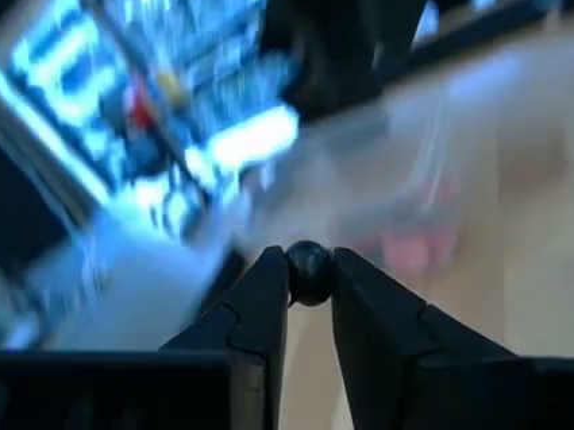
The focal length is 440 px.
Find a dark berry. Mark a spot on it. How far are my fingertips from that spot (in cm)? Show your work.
Where the fingertips would meet: at (310, 268), depth: about 11.0 cm
Dark berry: at (307, 268), depth: about 10.2 cm
Ahead = object depth - fingertip depth = 10.2 - 11.0 = -0.8 cm
Right of the fingertips: about -0.2 cm
Down from the fingertips: about -0.1 cm
Total distance = sqrt(ahead^2 + right^2 + down^2) = sqrt((-0.8)^2 + (-0.2)^2 + (-0.1)^2) = 0.8 cm
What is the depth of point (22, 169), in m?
3.78
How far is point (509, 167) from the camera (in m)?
0.34
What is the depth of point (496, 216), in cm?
30.9
